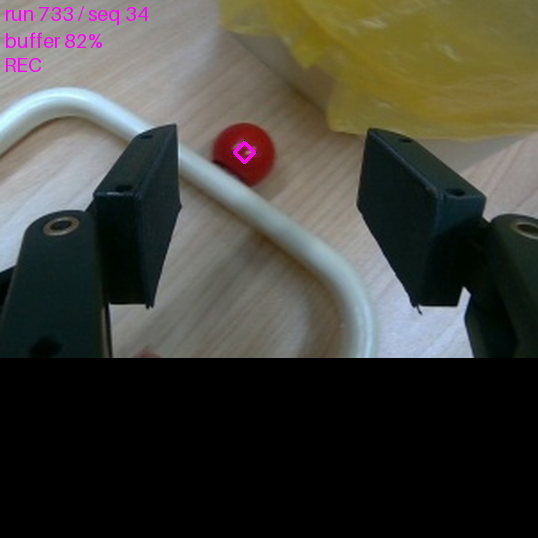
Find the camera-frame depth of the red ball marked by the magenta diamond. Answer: About 14.3 cm
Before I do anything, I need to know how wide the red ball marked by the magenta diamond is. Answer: About 2.3 cm
